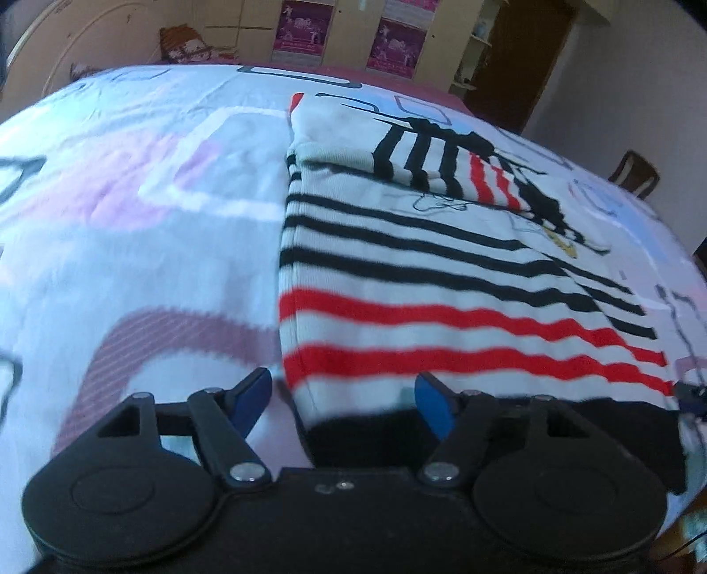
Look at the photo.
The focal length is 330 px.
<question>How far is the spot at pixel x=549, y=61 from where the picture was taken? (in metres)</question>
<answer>2.29 m</answer>
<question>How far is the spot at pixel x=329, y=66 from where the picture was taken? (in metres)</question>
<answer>2.13 m</answer>
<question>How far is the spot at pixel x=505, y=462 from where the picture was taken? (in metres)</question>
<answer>0.06 m</answer>
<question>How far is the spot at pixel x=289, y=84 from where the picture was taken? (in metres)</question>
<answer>0.47 m</answer>
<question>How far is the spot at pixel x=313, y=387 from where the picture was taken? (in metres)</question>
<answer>0.15 m</answer>
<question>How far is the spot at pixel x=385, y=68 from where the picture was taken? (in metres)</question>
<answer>2.17 m</answer>
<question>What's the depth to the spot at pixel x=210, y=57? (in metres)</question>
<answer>1.46 m</answer>
